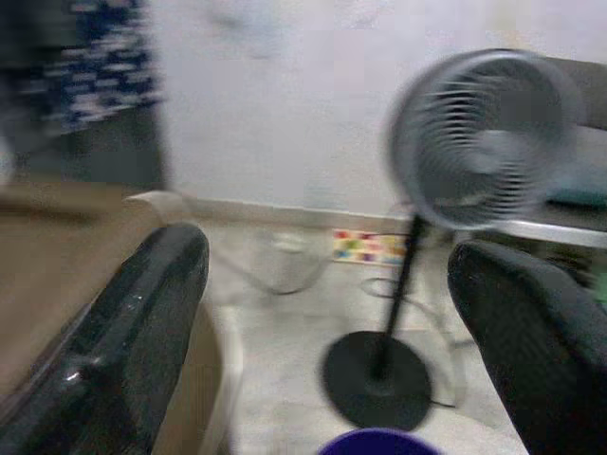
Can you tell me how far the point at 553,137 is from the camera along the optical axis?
1.776 feet

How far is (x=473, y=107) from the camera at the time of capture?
51.4 centimetres

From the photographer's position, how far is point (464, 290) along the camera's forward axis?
0.317 feet

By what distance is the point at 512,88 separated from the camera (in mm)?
510

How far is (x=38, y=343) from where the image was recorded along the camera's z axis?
0.189 m

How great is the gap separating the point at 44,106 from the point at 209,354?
0.723m

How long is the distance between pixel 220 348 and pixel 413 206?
34.3cm

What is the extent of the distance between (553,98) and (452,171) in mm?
160

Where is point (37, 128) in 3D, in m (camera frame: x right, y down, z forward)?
(-0.562, -0.212, 0.809)

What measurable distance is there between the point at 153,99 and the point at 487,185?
0.870 metres

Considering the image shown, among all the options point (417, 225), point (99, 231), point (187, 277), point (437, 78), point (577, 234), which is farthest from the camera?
point (577, 234)

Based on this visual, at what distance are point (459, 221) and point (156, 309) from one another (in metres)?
0.578

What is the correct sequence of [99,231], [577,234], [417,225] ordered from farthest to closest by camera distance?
[577,234], [417,225], [99,231]

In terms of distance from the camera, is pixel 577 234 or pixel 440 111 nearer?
pixel 440 111

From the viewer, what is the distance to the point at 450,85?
494 mm

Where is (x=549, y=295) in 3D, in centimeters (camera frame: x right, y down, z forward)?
(4.3, 1.2, 6.7)

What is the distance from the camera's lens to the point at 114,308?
6.3cm

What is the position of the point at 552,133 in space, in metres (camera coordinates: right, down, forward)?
(0.348, -0.135, 0.538)

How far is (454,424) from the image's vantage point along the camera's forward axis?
88.6 cm

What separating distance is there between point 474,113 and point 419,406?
0.686 m

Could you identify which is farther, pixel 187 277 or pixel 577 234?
pixel 577 234

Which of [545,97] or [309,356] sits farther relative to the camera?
[309,356]

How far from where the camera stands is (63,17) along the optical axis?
70.5 cm
